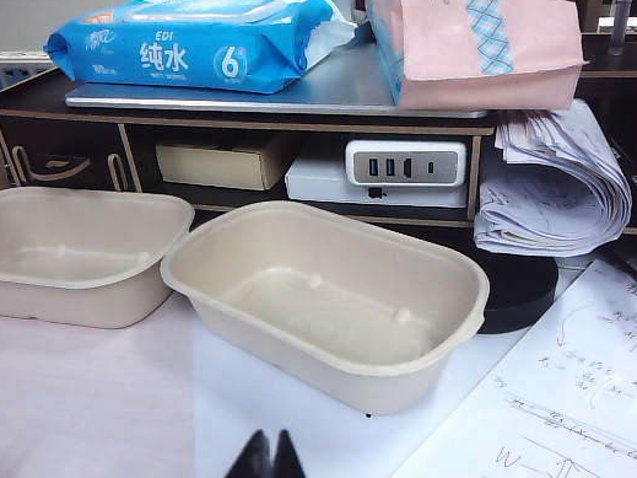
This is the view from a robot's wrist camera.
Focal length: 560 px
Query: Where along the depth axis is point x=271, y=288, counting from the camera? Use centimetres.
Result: 38.8 cm, roughly.
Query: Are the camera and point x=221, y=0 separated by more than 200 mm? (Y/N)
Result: Y
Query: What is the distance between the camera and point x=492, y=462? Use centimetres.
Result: 26.2 cm.
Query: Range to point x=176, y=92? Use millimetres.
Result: Close to 390 mm.
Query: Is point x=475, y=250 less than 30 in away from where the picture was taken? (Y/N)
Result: Y
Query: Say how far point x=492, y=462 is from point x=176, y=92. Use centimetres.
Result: It comes to 30.2 cm.
